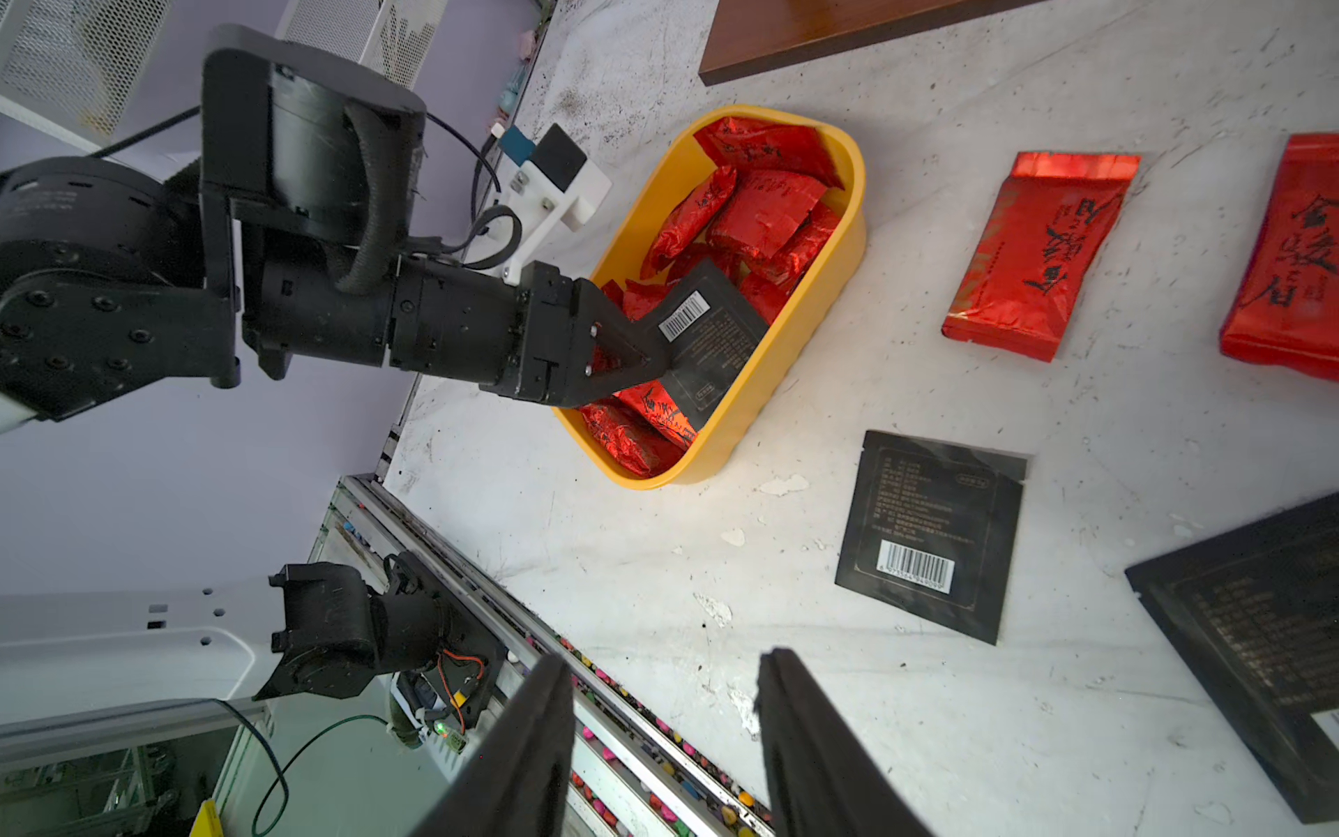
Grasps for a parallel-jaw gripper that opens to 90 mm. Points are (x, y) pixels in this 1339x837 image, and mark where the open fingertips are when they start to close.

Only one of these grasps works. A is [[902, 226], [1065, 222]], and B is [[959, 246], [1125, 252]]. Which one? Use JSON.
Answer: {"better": "B", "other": "finger_hits_object"}

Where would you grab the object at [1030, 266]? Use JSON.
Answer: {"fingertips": [[958, 246], [1117, 270]]}

